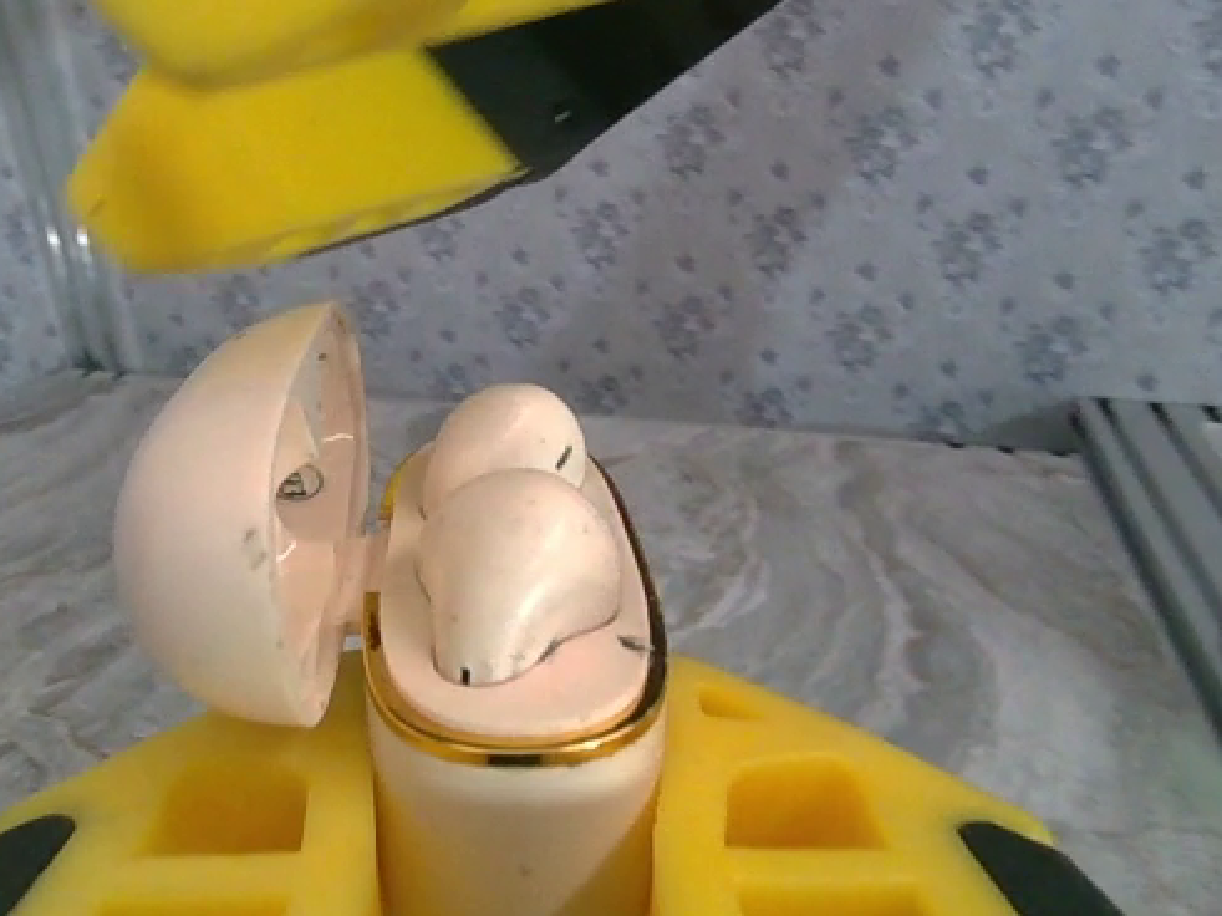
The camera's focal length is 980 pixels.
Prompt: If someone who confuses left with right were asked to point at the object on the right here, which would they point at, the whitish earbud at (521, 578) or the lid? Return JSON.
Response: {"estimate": "the lid"}

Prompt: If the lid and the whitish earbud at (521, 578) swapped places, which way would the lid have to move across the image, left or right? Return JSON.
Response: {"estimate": "right"}

